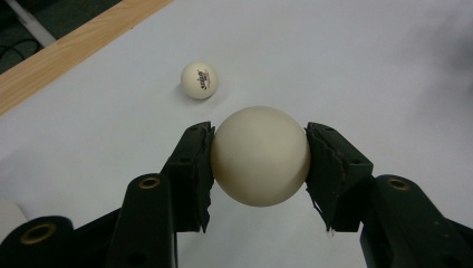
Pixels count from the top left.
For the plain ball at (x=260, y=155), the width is 3.8 centimeters.
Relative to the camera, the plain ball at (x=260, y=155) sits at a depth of 8.5 centimeters.
